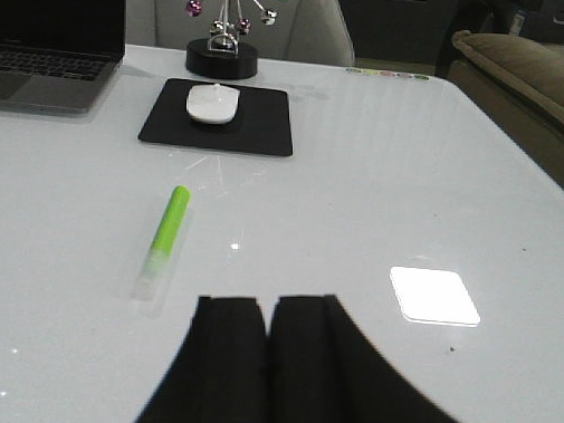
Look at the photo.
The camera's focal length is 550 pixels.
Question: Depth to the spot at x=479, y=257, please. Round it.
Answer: ~47 cm

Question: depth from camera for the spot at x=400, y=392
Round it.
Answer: ~9 cm

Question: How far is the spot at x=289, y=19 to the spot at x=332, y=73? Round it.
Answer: ~20 cm

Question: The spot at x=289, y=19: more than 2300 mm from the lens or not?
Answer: no

